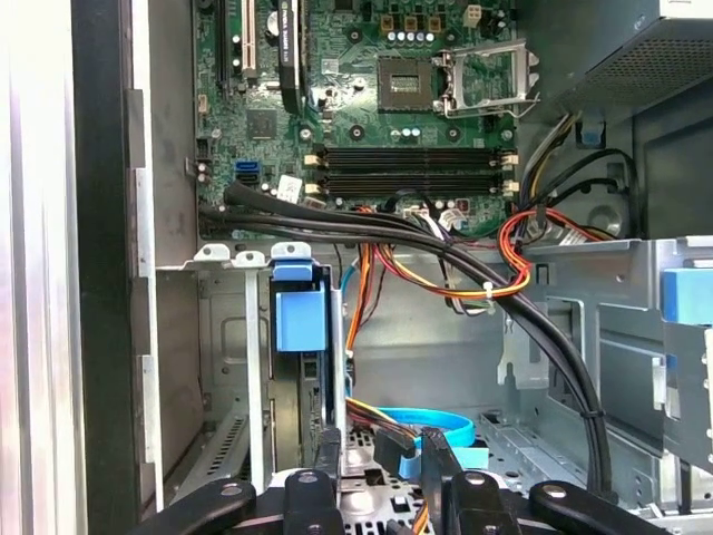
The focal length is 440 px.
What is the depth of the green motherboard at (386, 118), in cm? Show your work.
Physical size ~ 24.2 cm
Edges: (197, 118), (513, 118)
Size in the image = 513 - 197 = 316 px
Distance = focal length * physical size / size in the image = 440 * 24.2 / 316 = 33.7 cm
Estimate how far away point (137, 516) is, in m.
0.17
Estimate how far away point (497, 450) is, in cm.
30.1
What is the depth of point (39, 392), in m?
0.34
